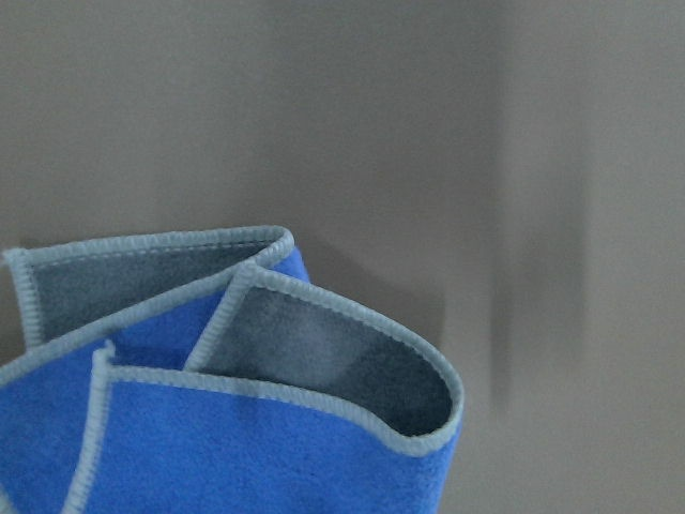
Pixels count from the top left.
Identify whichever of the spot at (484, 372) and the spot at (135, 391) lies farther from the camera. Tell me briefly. That's the spot at (484, 372).
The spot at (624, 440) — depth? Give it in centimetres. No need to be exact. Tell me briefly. 21 centimeters, roughly.
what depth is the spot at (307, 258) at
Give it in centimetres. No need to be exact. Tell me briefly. About 19 centimeters from the camera.
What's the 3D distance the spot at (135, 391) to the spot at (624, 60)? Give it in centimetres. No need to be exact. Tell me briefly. It comes to 22 centimeters.
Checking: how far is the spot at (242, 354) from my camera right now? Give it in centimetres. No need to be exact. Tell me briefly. Approximately 17 centimeters.
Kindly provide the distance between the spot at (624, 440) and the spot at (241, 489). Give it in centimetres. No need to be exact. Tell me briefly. Estimated: 16 centimeters.
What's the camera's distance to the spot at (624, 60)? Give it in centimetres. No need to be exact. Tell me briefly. Roughly 19 centimeters.
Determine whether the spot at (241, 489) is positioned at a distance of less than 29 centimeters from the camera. yep
